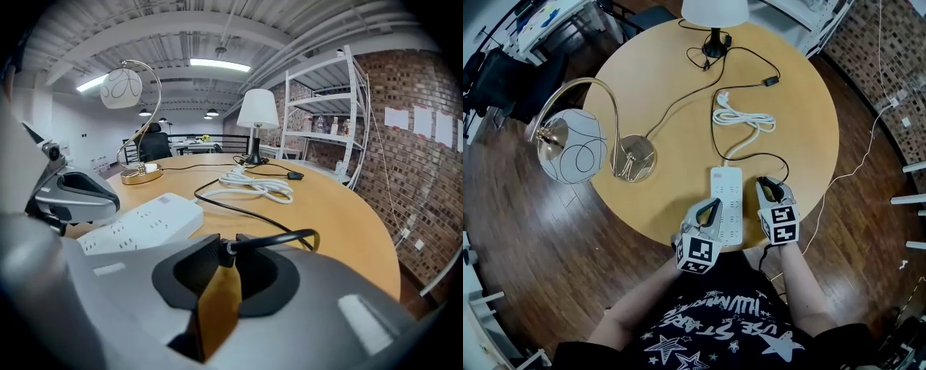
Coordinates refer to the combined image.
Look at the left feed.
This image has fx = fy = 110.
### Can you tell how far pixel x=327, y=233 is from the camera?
About 136 millimeters.

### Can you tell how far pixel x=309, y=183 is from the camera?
About 332 millimeters.

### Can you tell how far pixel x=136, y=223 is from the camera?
About 107 millimeters.

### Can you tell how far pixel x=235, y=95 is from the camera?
About 3526 millimeters.

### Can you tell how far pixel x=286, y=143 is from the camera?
About 2042 millimeters.

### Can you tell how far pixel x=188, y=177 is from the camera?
About 330 millimeters.

